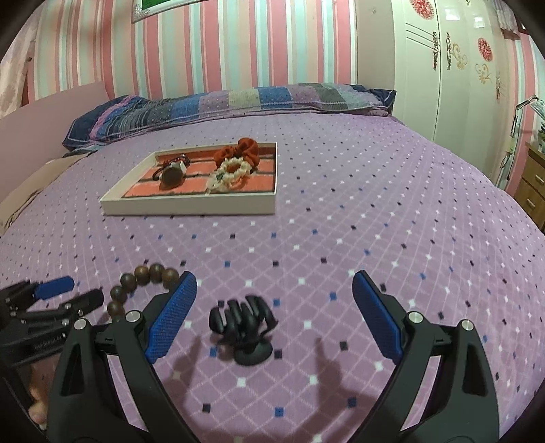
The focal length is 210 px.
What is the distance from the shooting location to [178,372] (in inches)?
4.79

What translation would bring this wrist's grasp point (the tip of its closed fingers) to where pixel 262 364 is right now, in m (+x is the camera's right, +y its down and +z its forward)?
(-0.008, 0.077, 0.004)

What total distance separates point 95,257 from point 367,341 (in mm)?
354

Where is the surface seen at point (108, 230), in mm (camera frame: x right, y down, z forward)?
(-277, 23, 278)

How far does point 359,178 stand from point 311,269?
24.7cm

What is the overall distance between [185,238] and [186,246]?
0.70 inches

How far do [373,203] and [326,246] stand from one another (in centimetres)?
13.2

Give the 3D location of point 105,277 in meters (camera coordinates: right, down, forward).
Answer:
(-0.211, 0.077, 0.197)

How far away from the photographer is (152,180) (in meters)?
0.417

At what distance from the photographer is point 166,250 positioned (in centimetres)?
24.3

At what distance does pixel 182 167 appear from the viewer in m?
0.389

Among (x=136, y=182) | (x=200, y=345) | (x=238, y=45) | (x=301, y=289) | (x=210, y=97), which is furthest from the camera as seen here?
(x=238, y=45)

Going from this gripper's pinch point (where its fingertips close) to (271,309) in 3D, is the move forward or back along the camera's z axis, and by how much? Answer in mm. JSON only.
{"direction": "forward", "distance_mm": 48}

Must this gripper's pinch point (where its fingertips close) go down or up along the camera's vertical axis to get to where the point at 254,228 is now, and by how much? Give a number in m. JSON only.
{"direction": "up", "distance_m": 0.022}

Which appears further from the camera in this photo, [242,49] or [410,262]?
[242,49]

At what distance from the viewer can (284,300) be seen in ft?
0.608

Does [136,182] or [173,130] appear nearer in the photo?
[136,182]

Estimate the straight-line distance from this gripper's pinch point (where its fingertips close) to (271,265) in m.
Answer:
0.096

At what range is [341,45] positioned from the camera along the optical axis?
1.220m

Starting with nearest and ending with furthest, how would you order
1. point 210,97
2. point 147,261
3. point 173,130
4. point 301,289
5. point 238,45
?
1. point 301,289
2. point 147,261
3. point 173,130
4. point 210,97
5. point 238,45

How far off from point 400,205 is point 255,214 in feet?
0.778

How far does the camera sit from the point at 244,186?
0.369 metres

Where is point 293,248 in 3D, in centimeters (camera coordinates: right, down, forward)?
(2.5, 3.7, 24.3)

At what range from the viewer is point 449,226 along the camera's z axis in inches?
9.61

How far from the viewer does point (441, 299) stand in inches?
5.97

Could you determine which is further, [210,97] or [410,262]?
[210,97]

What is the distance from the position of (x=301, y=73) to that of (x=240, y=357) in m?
1.794
